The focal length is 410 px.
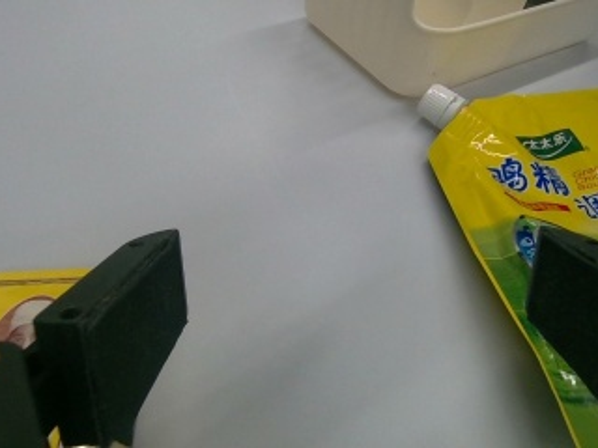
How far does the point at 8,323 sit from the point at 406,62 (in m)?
0.217

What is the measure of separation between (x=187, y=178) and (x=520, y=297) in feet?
0.508

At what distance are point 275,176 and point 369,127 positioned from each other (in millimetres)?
68

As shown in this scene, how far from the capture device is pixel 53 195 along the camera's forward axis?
18.9 cm

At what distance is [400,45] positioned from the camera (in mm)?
221

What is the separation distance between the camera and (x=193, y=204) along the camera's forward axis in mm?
191

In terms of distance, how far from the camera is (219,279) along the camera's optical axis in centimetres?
16.7

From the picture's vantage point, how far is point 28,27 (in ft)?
0.912

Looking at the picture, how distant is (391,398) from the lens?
14.1cm

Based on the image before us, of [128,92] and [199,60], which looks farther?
[199,60]

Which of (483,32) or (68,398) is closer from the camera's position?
(68,398)

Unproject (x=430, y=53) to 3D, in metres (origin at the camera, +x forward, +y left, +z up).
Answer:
(0.217, -0.072, 0.093)

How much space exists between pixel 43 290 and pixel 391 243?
13.5 centimetres

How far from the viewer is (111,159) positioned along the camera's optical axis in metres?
0.205

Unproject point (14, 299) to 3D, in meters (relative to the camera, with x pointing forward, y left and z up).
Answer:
(0.131, 0.091, -0.024)

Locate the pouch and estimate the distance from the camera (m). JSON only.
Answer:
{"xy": [572, 187], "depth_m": 0.201}

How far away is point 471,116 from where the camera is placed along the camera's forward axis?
0.216m

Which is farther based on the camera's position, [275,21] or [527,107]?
[275,21]
